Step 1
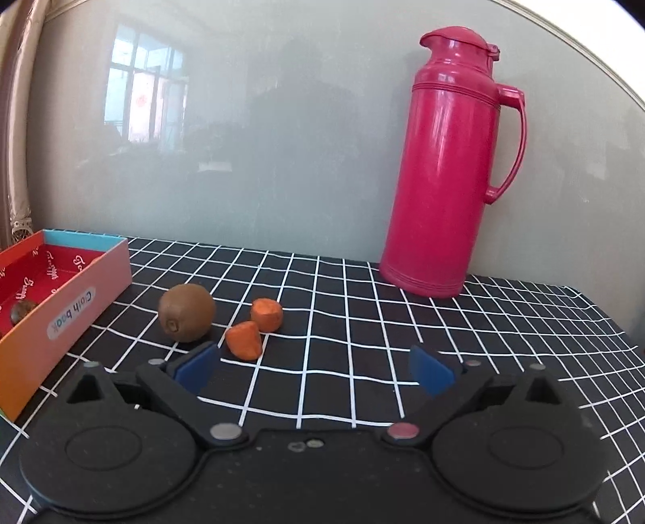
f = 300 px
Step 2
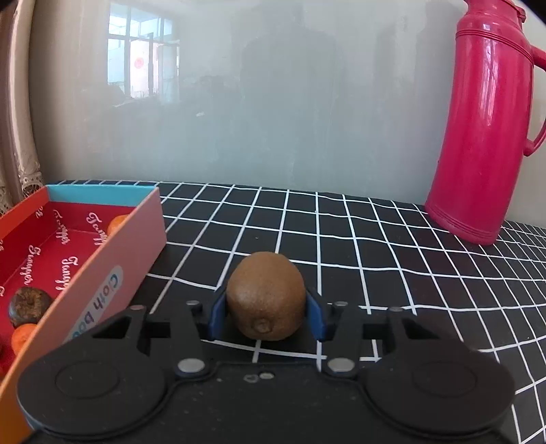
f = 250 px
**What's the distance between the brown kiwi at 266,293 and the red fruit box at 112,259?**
It's about 10.7 cm.

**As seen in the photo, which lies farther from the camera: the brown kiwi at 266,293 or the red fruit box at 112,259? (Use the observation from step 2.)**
the red fruit box

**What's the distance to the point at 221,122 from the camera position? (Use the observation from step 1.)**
It's roughly 43.7 cm from the lens.

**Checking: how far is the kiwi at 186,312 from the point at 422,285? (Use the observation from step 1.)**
30.7 cm or so.

